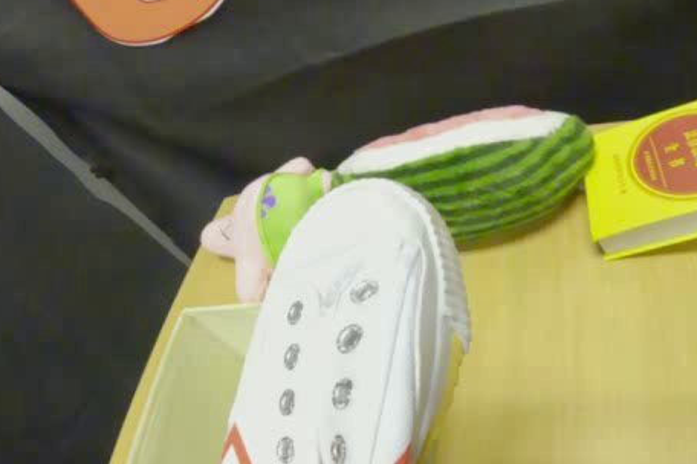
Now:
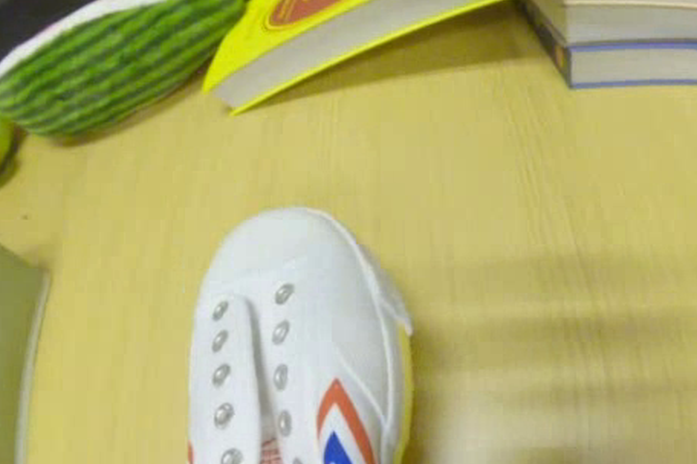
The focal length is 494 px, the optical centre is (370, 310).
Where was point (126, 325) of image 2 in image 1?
[562, 447]
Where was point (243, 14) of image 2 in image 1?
[596, 156]
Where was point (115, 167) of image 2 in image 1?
[498, 290]
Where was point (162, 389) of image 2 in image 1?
out of view
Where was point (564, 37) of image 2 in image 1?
out of view
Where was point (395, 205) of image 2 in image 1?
out of view
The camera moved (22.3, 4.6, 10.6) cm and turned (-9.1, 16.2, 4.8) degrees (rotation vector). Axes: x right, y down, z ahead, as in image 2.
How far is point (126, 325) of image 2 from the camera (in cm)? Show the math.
In image 1: (562, 447)
Lens distortion: too large to triangulate
Estimated depth ≈ 31.2 cm
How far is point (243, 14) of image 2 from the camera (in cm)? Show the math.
In image 1: (596, 156)
Lens distortion: too large to triangulate
Estimated depth ≈ 39.9 cm
